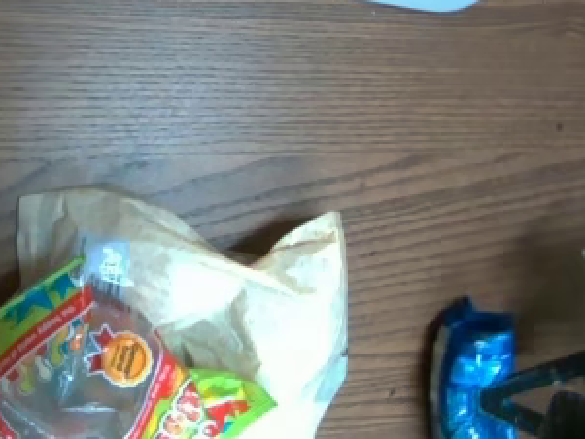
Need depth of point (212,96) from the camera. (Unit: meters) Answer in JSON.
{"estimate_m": 0.368}
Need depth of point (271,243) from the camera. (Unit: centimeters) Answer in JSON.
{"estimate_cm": 38.9}
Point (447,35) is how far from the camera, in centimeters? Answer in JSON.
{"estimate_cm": 42.5}
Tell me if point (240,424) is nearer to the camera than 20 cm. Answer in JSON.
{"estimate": false}
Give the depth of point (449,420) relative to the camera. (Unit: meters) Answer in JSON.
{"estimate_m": 0.416}
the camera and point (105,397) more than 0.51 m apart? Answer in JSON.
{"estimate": false}
